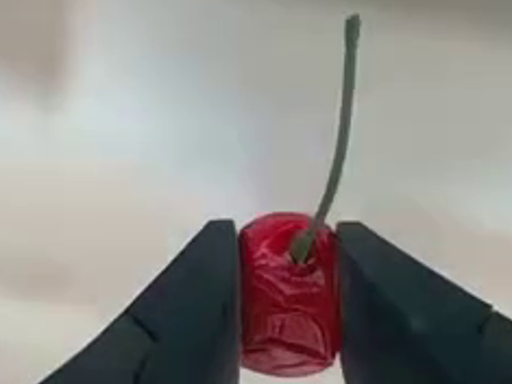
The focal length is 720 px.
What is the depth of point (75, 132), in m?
0.128
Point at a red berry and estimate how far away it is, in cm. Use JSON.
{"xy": [293, 339], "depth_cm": 10.1}
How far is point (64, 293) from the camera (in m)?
0.144
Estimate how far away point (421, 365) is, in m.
0.073
